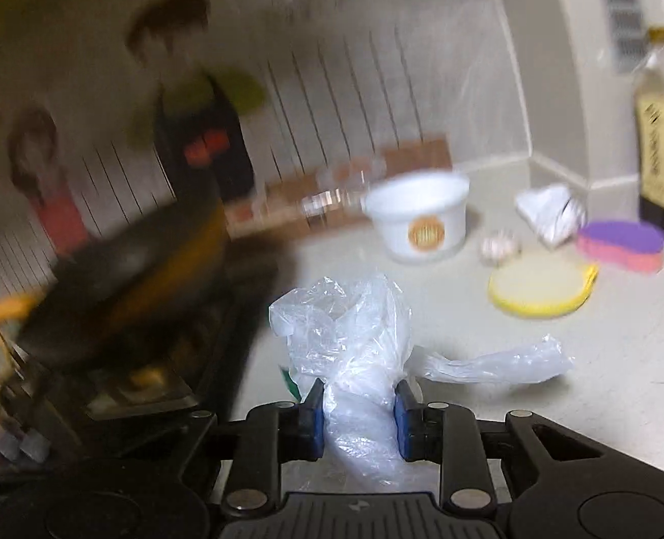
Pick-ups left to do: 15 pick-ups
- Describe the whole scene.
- This is a kitchen counter beside a stove, with a dark pan tilted over the burners on the left. A gripper in the foreground has a crumpled clear plastic bag between its jaws. Behind it on the pale counter are a white tub, a garlic bulb, a round yellow-rimmed item, a purple and pink sponge and a bottle, with cartoon figures decorating the wall.
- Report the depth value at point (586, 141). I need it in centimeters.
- around 36.8 centimeters
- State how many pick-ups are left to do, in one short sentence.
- There are 15 pick-ups left to do.
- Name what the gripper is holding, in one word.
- bag
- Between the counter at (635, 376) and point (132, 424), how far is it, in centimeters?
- around 51.2 centimeters
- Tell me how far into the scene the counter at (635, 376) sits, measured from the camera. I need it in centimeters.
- around 22.1 centimeters
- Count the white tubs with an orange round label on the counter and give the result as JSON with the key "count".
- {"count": 1}
